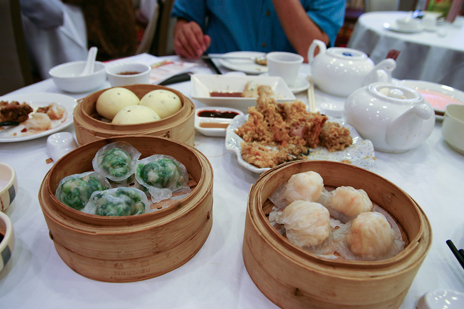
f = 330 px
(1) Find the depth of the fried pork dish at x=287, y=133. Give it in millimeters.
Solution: The fried pork dish at x=287, y=133 sits about 493mm away.
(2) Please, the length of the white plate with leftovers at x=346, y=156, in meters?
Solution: Roughly 0.210m at its longest.
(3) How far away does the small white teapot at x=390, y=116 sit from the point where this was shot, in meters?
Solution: I'd estimate 0.476m.
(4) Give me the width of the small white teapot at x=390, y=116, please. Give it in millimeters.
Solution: It measures about 133mm.
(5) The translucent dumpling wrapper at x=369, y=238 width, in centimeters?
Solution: Looks like 5.9cm.
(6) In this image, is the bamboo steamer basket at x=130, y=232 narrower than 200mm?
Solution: Yes
